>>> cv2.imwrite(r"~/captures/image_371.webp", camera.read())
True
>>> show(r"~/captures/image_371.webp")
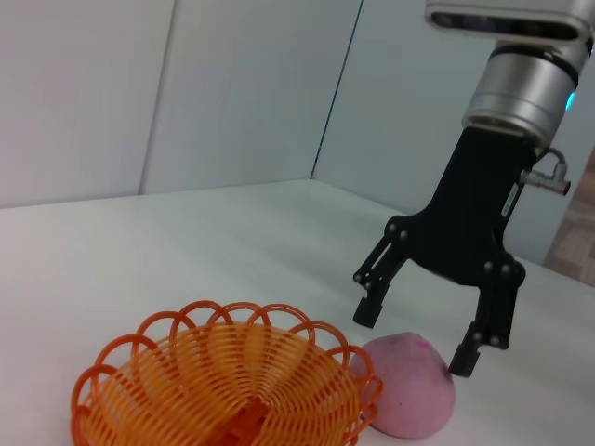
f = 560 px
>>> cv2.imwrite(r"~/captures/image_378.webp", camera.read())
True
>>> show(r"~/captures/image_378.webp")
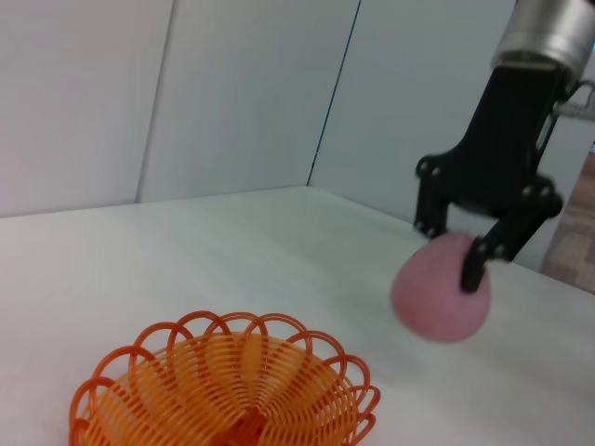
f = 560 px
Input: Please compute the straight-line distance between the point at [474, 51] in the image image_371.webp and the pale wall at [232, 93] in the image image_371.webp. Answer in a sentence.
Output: The segment joining the point at [474, 51] in the image image_371.webp and the pale wall at [232, 93] in the image image_371.webp has a length of 0.335 m.
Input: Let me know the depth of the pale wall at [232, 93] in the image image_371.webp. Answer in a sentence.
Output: From the look of it, the pale wall at [232, 93] in the image image_371.webp is 0.656 m from the camera.
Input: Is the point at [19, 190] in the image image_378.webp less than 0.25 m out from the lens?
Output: No.
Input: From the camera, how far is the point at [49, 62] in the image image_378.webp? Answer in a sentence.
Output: From where the picture was taken, the point at [49, 62] in the image image_378.webp is about 0.461 m away.
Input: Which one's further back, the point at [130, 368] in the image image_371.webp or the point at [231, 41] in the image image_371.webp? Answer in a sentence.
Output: Of the point at [130, 368] in the image image_371.webp and the point at [231, 41] in the image image_371.webp, the one farther from the camera is the point at [231, 41] in the image image_371.webp.
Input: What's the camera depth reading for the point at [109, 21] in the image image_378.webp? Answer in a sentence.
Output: The estimated depth of the point at [109, 21] in the image image_378.webp from the camera is 0.492 m.
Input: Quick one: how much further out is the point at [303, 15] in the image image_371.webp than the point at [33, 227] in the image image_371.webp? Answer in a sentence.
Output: From the camera, the point at [303, 15] in the image image_371.webp is more distant than the point at [33, 227] in the image image_371.webp by 0.248 m.
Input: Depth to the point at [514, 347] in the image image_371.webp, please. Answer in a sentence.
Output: The range from the camera to the point at [514, 347] in the image image_371.webp is 0.482 m.
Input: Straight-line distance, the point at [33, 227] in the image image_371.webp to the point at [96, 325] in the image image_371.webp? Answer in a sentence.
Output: In the real scene, the point at [33, 227] in the image image_371.webp and the point at [96, 325] in the image image_371.webp are separated by 0.154 m, point to point.
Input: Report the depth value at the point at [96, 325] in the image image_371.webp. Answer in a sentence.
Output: The distance from the camera to the point at [96, 325] in the image image_371.webp comes out to 0.348 m.
